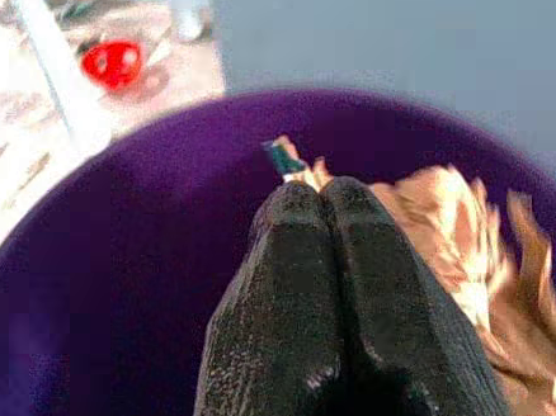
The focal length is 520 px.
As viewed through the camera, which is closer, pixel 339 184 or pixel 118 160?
pixel 339 184

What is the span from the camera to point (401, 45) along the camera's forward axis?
1.103 feet

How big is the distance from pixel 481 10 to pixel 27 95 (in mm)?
1237

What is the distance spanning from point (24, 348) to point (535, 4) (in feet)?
1.08

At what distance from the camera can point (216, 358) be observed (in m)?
0.06

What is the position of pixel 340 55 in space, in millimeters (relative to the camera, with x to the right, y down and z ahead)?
(46, -111, 367)

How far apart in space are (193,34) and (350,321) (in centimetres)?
138.0

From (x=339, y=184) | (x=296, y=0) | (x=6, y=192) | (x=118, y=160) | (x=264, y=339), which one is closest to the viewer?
(x=264, y=339)

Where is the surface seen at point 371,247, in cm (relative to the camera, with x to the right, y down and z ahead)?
(1.3, 0.5, 7.0)

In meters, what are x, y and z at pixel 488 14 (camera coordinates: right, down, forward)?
(0.125, -0.114, 0.295)

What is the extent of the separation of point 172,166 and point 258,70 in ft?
0.50

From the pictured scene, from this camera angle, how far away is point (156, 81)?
1.27 metres

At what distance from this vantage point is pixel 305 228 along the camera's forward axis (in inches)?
2.94

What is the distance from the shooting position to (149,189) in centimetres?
30.6

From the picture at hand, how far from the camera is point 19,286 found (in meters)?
0.26

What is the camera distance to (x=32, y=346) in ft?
0.87

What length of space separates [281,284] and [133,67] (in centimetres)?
126.5

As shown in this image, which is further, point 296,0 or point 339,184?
point 296,0

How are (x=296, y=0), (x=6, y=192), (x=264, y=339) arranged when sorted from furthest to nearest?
(x=6, y=192) > (x=296, y=0) > (x=264, y=339)

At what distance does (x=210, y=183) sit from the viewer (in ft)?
1.06

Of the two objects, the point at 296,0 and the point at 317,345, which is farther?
the point at 296,0

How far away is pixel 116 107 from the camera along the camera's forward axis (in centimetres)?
122.1
